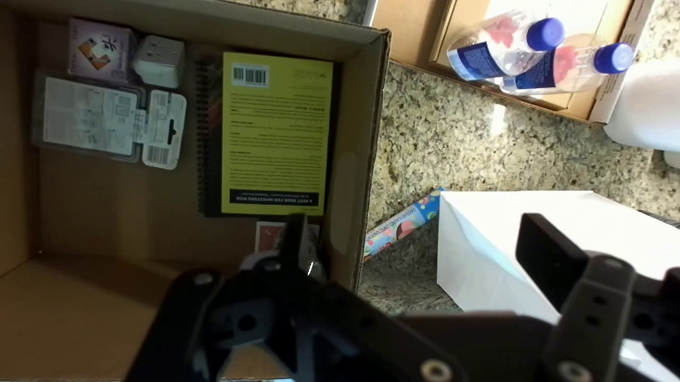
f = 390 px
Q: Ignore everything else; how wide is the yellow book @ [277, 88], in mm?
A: 138mm
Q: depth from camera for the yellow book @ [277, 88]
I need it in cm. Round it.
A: 50cm
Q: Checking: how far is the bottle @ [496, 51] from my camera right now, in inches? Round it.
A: 17in
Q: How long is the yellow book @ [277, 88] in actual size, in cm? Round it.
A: 21cm
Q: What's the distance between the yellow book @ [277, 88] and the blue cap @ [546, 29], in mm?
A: 307mm
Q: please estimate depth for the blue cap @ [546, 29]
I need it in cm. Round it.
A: 37cm
